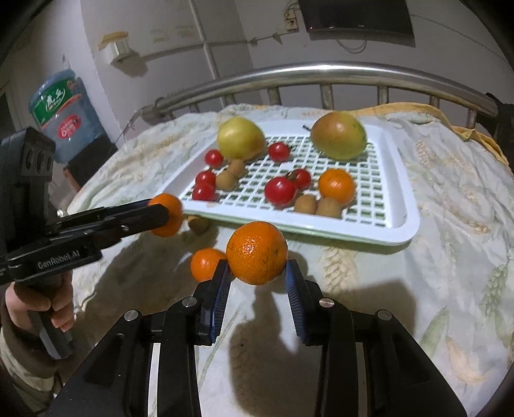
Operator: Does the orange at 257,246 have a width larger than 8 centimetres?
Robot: No.
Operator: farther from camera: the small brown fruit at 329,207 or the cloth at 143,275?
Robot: The cloth.
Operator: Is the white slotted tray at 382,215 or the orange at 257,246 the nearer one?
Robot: The orange.
